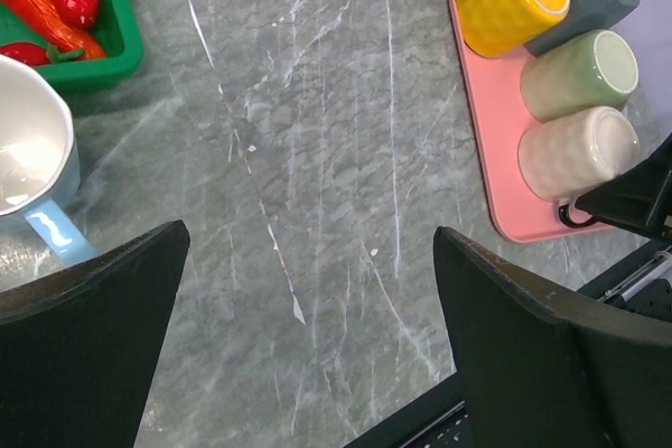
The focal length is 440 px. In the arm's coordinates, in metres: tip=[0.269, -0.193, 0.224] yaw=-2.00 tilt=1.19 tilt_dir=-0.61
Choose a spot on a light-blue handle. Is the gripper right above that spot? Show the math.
Light-blue handle: pixel (47, 217)
Spot straight below the gripper: (202, 271)
Offset right in the image ≈ -0.093 m
Offset up in the image ≈ 0.016 m
Image right, in the arm's axes = (cos(yaw), sin(yaw)) = (cos(-2.00), sin(-2.00)) = (-0.416, -0.909)
Image up, in the arm's axes = (-sin(yaw), cos(yaw)) = (0.909, -0.416)
Move = offset right × image right + offset up × image up = -0.093 × (-0.416, -0.909) + 0.016 × (0.909, -0.416) = (0.053, 0.078) m
Goal = tip + move = (0.269, -0.193) + (0.053, 0.078) = (0.322, -0.115) m
Distance to move = √(0.053² + 0.078²) = 0.094 m
Lined up (within 0.02 m)? 0.094 ≥ 0.02, so no
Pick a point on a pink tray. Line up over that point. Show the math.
Pink tray: pixel (524, 218)
Spot straight below the gripper: (202, 271)
Offset right in the image ≈ 0.338 m
Offset up in the image ≈ 0.069 m
Image right, in the arm's axes = (cos(yaw), sin(yaw)) = (cos(-2.00), sin(-2.00)) = (-0.416, -0.909)
Image up, in the arm's axes = (-sin(yaw), cos(yaw)) = (0.909, -0.416)
Move = offset right × image right + offset up × image up = 0.338 × (-0.416, -0.909) + 0.069 × (0.909, -0.416) = (-0.078, -0.336) m
Goal = tip + move = (0.269, -0.193) + (-0.078, -0.336) = (0.191, -0.529) m
Distance to move = √((-0.078)² + (-0.336)²) = 0.345 m
Already lined up (within 0.02 m)? 0.345 ≥ 0.02, so no
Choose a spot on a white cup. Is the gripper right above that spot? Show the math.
White cup: pixel (577, 151)
Spot straight below the gripper: (202, 271)
Offset right in the image ≈ 0.338 m
Offset up in the image ≈ 0.125 m
Image right, in the arm's axes = (cos(yaw), sin(yaw)) = (cos(-2.00), sin(-2.00)) = (-0.416, -0.909)
Image up, in the arm's axes = (-sin(yaw), cos(yaw)) = (0.909, -0.416)
Move = offset right × image right + offset up × image up = 0.338 × (-0.416, -0.909) + 0.125 × (0.909, -0.416) = (-0.027, -0.359) m
Goal = tip + move = (0.269, -0.193) + (-0.027, -0.359) = (0.242, -0.552) m
Distance to move = √((-0.027)² + (-0.359)²) = 0.360 m
Lined up (within 0.02 m)? 0.360 ≥ 0.02, so no
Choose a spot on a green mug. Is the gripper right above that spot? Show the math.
Green mug: pixel (589, 72)
Spot straight below the gripper: (202, 271)
Offset right in the image ≈ 0.356 m
Offset up in the image ≈ 0.209 m
Image right, in the arm's axes = (cos(yaw), sin(yaw)) = (cos(-2.00), sin(-2.00)) = (-0.416, -0.909)
Image up, in the arm's axes = (-sin(yaw), cos(yaw)) = (0.909, -0.416)
Move = offset right × image right + offset up × image up = 0.356 × (-0.416, -0.909) + 0.209 × (0.909, -0.416) = (0.042, -0.411) m
Goal = tip + move = (0.269, -0.193) + (0.042, -0.411) = (0.311, -0.604) m
Distance to move = √(0.042² + (-0.411)²) = 0.413 m
Lined up (within 0.02 m)? 0.413 ≥ 0.02, so no
